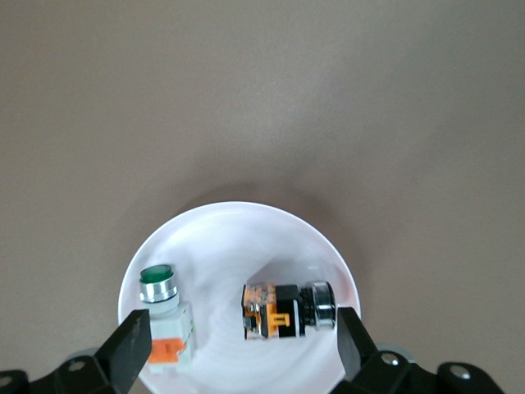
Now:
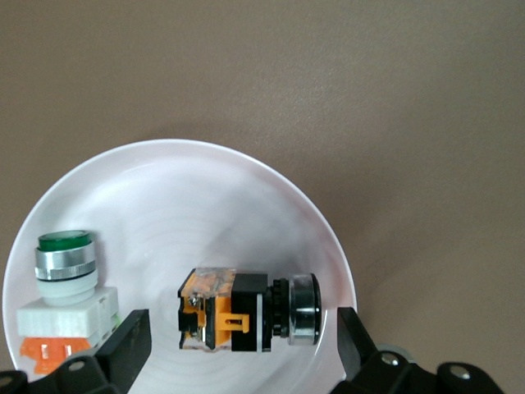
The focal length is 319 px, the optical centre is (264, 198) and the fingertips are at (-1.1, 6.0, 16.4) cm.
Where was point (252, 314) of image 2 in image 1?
[291, 313]
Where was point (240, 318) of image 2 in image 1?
[283, 316]
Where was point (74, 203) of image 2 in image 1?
[157, 247]
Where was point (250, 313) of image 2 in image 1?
[289, 312]
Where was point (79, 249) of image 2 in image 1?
[168, 280]
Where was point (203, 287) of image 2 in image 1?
[256, 298]
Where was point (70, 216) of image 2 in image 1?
[156, 256]
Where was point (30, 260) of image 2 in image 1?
[135, 288]
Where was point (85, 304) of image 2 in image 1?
[175, 316]
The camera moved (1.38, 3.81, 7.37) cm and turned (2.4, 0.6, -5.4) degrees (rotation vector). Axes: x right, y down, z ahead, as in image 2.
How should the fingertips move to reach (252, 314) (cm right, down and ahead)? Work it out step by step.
In image 1: (291, 313)
Lens distortion: small
With the camera's turn undone = (291, 313) rotated by (-2.4, -0.6, 5.4) degrees = (276, 330)
Disparity in x = 276 - 252 = 24 px
Pixels from centre = 276 - 264 = 12 px
Depth = (focal length × move right - pixels from centre × move ahead) / disparity = (319 × 1.38 - 12 × 7.37) / 24 = (440.22 - 88.44) / 24 = 351.78 / 24 = 14.7 cm
Right of the camera = (x - centre x) × depth / focal length = (252 - 264) × 14.7 / 319 = -0.6 cm
Down from the camera = (y - centre y) × depth / focal length = (314 - 198) × 14.7 / 319 = 5.3 cm
Offset = (right, down, depth) - fingertips = (-0.6, 5.3, 14.7) - (-1.1, 6.0, 16.4) = (0.5, -0.7, -1.7) cm
Between the fingers? yes
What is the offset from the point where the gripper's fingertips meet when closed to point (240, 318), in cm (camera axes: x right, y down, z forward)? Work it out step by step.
In image 1: (283, 316)
Lens distortion: small
With the camera's turn undone = (283, 316) rotated by (-2.4, -0.6, 5.4) degrees = (268, 333)
Disparity in x = 268 - 240 = 28 px
Pixels from centre = 268 - 264 = 4 px
Depth = (focal length × move right - pixels from centre × move ahead) / disparity = (319 × 1.38 - 4 × 7.37) / 28 = (440.22 - 29.48) / 28 = 410.74 / 28 = 14.7 cm
Right of the camera = (x - centre x) × depth / focal length = (240 - 264) × 14.7 / 319 = -1.1 cm
Down from the camera = (y - centre y) × depth / focal length = (318 - 198) × 14.7 / 319 = 5.5 cm
Offset = (right, down, depth) - fingertips = (-1.1, 5.5, 14.7) - (-1.1, 6.0, 16.4) = (0.0, -0.5, -1.7) cm
Between the fingers? yes
